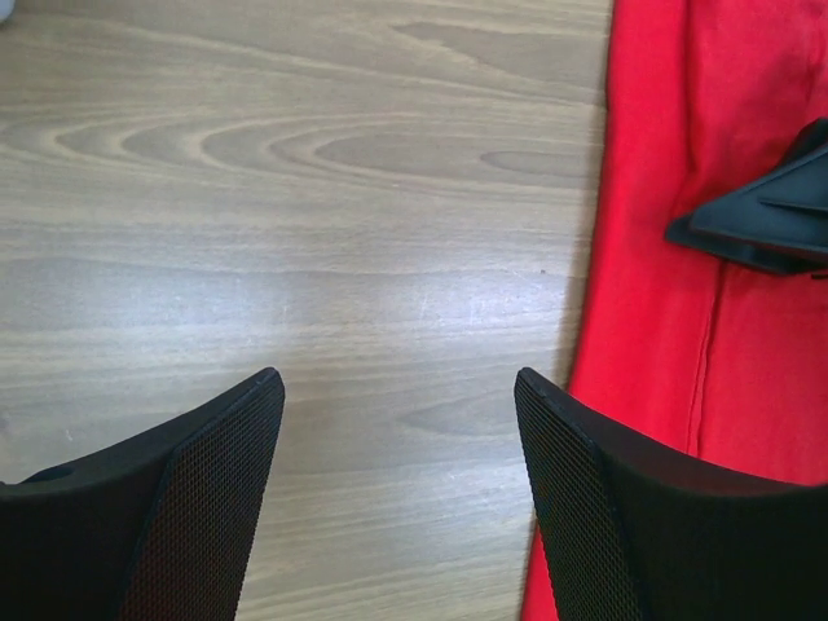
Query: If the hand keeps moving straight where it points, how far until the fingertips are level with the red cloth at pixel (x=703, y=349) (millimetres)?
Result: Still 110mm.
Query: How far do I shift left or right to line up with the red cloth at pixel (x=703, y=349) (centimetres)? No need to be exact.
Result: Looks like 19cm right.
